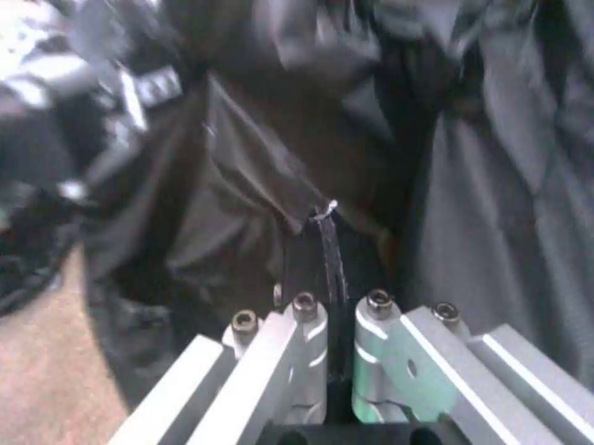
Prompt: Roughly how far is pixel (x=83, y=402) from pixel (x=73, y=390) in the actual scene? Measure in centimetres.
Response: 2.7

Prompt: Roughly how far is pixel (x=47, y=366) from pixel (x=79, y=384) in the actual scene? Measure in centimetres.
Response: 6.9

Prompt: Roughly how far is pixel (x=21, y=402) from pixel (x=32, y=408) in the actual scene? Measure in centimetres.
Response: 2.3

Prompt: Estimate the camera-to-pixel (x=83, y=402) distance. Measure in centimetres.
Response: 48.5

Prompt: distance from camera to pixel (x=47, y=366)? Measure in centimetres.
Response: 51.0

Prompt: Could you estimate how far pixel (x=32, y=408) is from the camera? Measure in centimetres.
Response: 49.0

